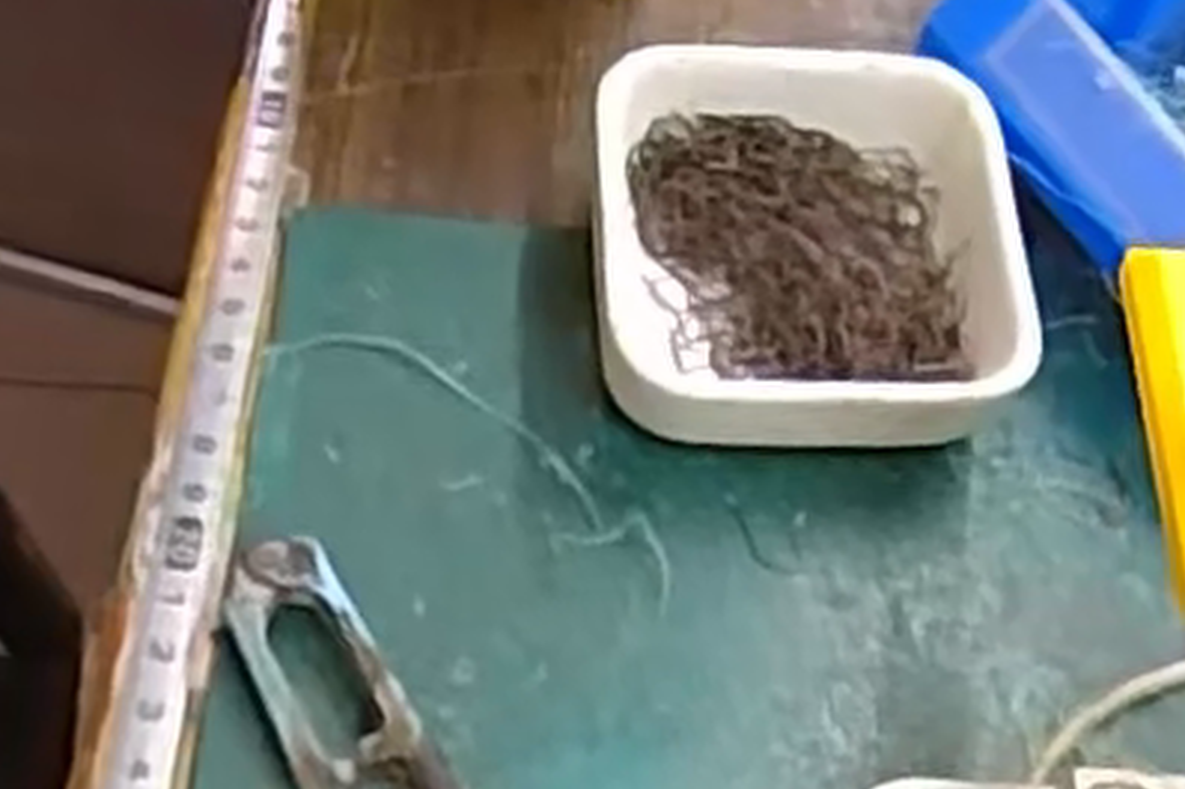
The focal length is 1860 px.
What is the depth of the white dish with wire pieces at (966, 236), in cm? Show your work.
Edges: (592, 248), (1026, 248)
Actual size ≈ 8.5 cm
Size in pixels = 1026 − 592 = 434 px
Depth = focal length × actual size ÷ size in pixels = 1860 × 8.5 ÷ 434 = 36.4 cm
